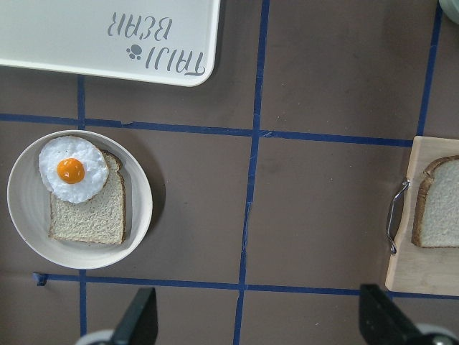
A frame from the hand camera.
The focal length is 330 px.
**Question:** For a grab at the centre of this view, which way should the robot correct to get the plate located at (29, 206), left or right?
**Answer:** left

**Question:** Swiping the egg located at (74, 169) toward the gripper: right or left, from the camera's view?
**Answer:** right

